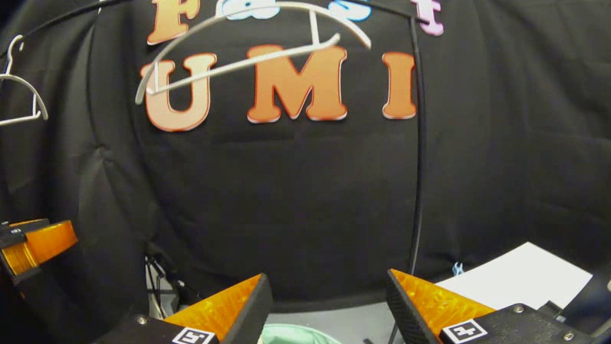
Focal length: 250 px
Order the black garment rack post seen at (x=421, y=149) and the point at (x=438, y=115) by distance to the camera: which is closest? Return JSON.
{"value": "black garment rack post seen at (x=421, y=149)"}
Order the point at (x=287, y=264) and the point at (x=183, y=130) by distance to the camera: which is closest? Return JSON.
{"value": "point at (x=183, y=130)"}
Tell me the distance from the camera to the point at (x=508, y=134). (in millimeters) Roughly is fine. Return JSON.
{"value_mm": 939}
